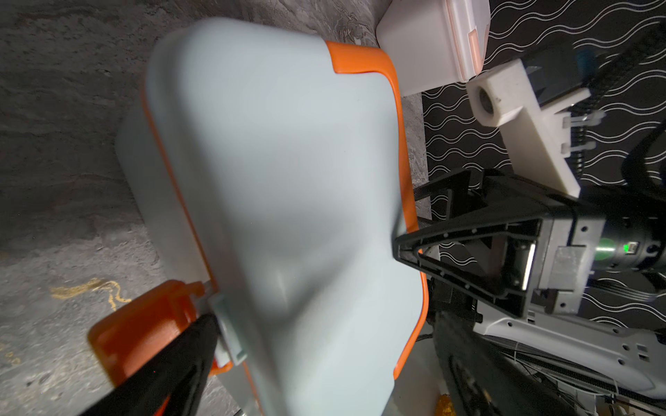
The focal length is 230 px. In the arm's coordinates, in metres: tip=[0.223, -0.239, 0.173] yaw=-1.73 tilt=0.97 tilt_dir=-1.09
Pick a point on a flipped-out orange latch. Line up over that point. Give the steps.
Flipped-out orange latch: pixel (143, 330)
Spot straight below the gripper: (185, 265)
Offset right in the picture ≈ -0.052 m
Offset up in the picture ≈ 0.005 m (measured parallel to the ground, though from here the point appears below the landing spot)
Picture right, in the arm's axes = (cos(yaw), sin(yaw)) = (cos(-1.73), sin(-1.73)) = (-0.159, -0.987)
Picture up, in the arm's axes = (-sin(yaw), cos(yaw)) = (0.987, -0.159)
Move = offset right · picture right + offset up · picture up = -0.052 · (-0.159, -0.987) + 0.005 · (0.987, -0.159) = (0.013, 0.051) m
New position = tip + move = (0.223, -0.239) + (0.013, 0.051) = (0.236, -0.188) m
Length of the move = √(0.013² + 0.051²) = 0.053 m
Lined up before moving (within 0.02 m)? 0.053 ≥ 0.02, so no
